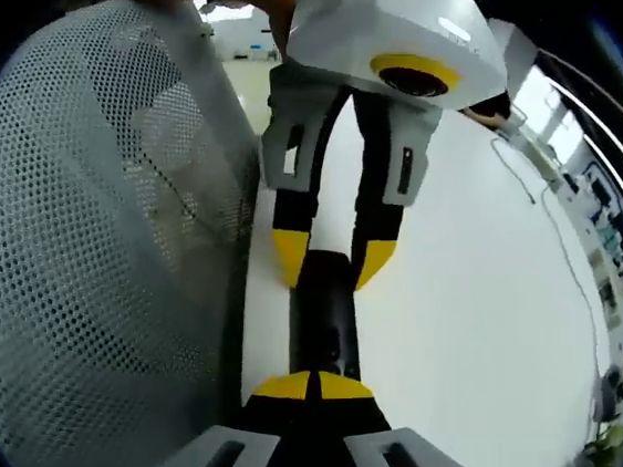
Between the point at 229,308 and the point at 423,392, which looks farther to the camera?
the point at 229,308

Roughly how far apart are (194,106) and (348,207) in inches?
6.41

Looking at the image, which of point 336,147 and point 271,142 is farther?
point 336,147

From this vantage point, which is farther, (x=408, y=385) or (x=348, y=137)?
(x=348, y=137)

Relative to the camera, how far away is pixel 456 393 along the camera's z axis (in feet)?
0.41

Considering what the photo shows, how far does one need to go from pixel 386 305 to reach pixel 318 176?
0.11 metres

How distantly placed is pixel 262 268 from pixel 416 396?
0.479 ft

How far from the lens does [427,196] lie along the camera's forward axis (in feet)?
0.84

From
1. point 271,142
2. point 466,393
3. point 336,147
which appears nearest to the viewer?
point 271,142

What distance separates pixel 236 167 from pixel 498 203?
41.2 centimetres

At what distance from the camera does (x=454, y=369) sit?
0.14 metres

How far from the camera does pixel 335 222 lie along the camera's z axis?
201 mm

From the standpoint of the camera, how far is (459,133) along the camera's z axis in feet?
1.58

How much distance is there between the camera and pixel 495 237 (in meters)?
0.25

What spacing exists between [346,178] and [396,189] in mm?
124

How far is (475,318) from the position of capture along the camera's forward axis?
17.0cm

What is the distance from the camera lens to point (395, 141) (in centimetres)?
11.1

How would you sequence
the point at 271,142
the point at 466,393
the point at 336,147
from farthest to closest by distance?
the point at 336,147 → the point at 466,393 → the point at 271,142

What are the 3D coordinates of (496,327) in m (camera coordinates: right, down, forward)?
(0.188, 0.087, 0.168)

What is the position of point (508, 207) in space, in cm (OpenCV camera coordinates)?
(36.3, -6.2, 32.0)

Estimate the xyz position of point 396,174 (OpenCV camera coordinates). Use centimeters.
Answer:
(4.6, -3.3, 11.9)

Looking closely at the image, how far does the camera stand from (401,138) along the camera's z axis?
0.11m

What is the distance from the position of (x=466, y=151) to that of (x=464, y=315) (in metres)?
0.41
